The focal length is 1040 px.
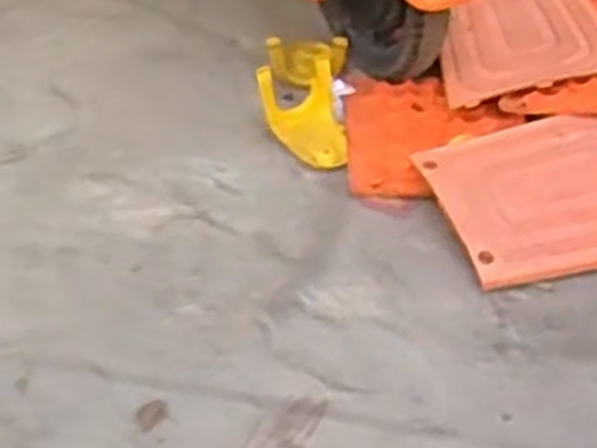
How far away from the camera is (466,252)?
1.25m

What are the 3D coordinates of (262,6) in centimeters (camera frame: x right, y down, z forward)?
(-6.3, -38.8, 188.2)

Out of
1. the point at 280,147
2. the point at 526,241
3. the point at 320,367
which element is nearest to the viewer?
the point at 320,367

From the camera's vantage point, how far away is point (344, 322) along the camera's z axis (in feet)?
3.89

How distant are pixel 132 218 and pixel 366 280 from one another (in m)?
0.33

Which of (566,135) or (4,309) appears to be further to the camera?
(566,135)

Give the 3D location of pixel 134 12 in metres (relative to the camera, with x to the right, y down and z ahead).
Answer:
(-0.284, -0.368, 1.853)

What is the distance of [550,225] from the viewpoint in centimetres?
129.2

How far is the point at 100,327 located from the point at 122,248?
15.2 centimetres

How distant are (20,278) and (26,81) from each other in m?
0.47

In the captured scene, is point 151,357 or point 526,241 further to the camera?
point 526,241

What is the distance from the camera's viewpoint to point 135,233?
4.370 feet

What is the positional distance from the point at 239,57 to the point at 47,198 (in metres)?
0.49

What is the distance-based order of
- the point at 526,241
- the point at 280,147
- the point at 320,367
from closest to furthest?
1. the point at 320,367
2. the point at 526,241
3. the point at 280,147

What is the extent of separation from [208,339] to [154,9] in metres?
0.88

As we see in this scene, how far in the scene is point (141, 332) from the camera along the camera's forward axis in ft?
3.85

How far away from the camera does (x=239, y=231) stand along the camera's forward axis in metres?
1.32

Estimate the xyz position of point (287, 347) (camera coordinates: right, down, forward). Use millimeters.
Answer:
(-11, 137, 1149)

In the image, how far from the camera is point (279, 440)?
1.04m

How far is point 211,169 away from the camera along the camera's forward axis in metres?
1.47

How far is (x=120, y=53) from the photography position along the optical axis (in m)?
1.72

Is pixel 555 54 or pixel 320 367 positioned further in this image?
pixel 555 54

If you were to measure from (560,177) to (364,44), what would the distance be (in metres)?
0.42
